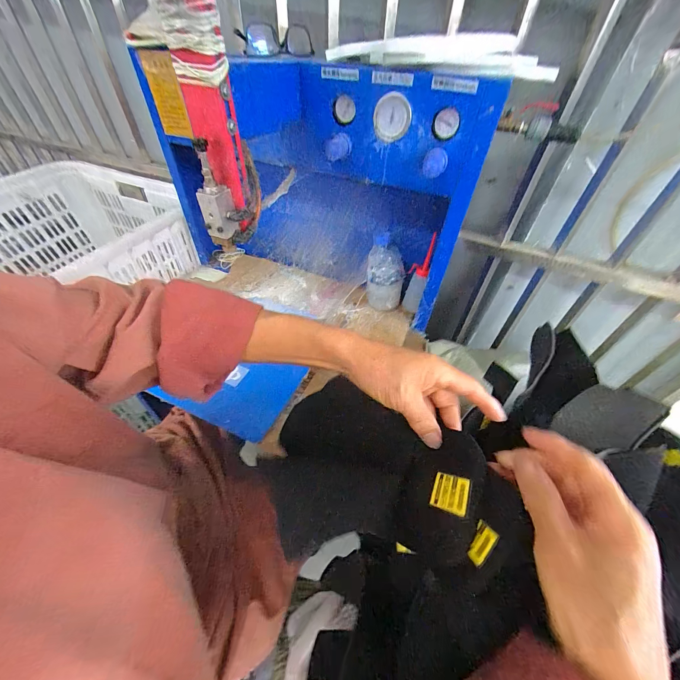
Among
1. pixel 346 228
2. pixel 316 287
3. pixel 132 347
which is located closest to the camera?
pixel 132 347

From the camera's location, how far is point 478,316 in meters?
0.760

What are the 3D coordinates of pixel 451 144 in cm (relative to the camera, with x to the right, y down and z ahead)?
(16.7, -29.4, 43.8)

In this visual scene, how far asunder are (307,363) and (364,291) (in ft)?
1.472

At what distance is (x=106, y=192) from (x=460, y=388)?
3.946 ft

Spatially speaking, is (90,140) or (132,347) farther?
(90,140)

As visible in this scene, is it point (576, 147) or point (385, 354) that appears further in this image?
point (576, 147)

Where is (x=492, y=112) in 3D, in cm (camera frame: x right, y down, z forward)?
(20.7, -30.9, 39.4)

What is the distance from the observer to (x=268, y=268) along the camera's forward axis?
0.833 metres

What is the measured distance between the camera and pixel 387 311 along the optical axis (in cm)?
73.0

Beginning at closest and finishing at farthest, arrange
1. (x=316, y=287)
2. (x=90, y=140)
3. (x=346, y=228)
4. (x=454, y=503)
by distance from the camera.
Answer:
(x=454, y=503) < (x=346, y=228) < (x=316, y=287) < (x=90, y=140)

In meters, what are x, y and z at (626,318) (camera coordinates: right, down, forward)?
(0.591, -0.043, 0.599)

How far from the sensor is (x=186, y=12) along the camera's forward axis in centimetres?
34.5

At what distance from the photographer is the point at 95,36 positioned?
0.683m

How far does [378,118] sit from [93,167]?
37.66 inches

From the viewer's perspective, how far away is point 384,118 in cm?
44.5

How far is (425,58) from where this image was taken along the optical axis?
0.420 metres

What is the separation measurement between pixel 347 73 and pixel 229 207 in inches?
10.49

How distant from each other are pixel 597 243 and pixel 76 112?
1.405 m

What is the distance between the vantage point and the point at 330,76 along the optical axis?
0.449m

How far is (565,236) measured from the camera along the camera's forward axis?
55.7 centimetres

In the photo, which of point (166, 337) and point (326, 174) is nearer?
point (166, 337)

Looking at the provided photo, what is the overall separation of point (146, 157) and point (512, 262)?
1068 mm
